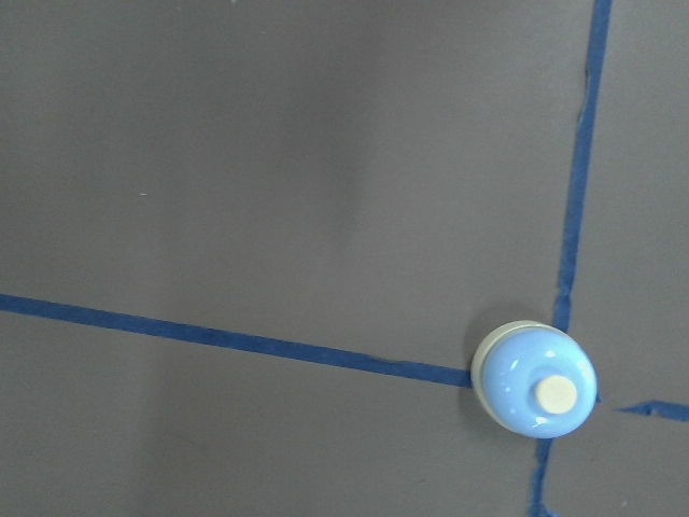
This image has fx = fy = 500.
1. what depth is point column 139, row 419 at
Around 11.8 inches.
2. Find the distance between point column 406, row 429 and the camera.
Maybe 11.7 inches.
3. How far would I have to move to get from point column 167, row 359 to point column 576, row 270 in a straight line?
approx 9.7 inches
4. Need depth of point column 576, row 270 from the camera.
11.6 inches or so.
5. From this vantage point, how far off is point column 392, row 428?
The camera is 11.7 inches from point column 392, row 428.
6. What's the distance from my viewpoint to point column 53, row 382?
Its depth is about 11.8 inches.
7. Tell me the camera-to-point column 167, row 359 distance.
11.8 inches or so.
